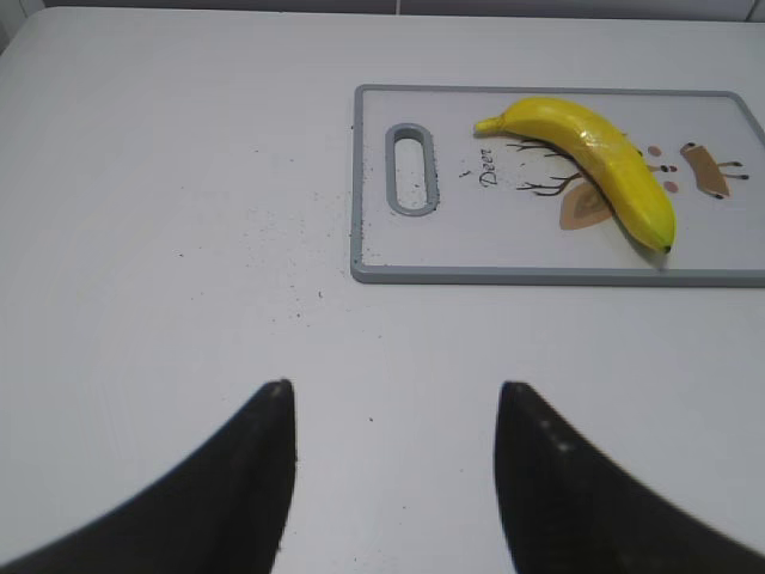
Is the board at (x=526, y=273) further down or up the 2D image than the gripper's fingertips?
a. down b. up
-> b
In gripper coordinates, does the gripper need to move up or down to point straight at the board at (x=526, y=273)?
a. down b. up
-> a
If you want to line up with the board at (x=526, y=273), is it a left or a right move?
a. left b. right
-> b
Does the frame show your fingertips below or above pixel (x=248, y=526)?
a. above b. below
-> a
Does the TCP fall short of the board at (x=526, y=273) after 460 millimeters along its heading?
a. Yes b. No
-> b
